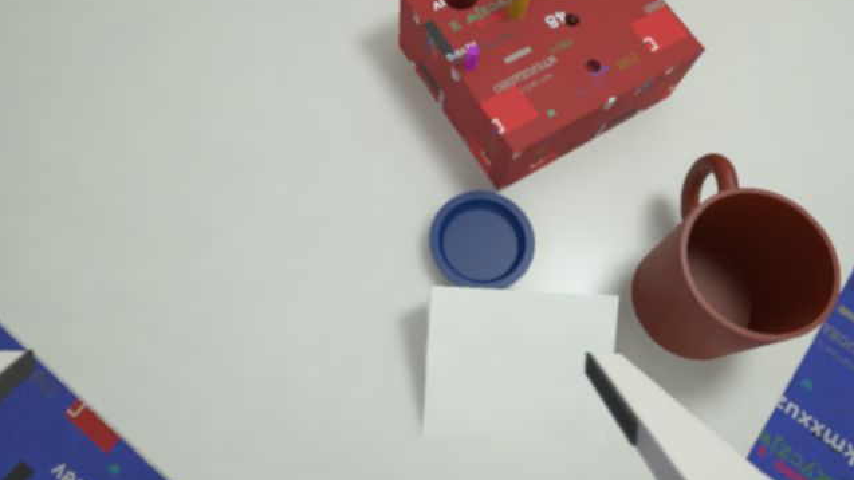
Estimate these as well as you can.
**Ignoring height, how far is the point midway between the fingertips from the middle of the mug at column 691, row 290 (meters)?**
0.195m

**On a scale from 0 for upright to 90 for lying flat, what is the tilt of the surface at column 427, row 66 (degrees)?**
0 deg

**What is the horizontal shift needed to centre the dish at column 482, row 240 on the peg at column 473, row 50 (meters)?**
0.084m

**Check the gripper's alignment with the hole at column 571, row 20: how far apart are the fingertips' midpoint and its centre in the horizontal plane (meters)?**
0.242m

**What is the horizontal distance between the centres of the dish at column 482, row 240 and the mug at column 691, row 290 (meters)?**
0.119m

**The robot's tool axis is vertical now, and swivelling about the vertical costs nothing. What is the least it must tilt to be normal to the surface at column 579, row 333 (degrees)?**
28 deg

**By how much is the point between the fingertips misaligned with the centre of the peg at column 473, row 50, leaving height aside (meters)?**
0.192m

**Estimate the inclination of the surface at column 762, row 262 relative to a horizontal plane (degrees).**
88 deg

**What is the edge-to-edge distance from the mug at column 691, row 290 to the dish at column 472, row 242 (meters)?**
0.056m

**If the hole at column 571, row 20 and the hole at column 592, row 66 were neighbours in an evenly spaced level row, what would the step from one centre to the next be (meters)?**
0.030m

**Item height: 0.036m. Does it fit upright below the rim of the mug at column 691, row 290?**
Yes

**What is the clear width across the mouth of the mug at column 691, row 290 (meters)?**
0.066m

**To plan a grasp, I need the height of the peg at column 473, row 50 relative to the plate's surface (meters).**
0.015m

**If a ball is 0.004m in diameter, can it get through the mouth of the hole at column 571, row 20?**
Yes

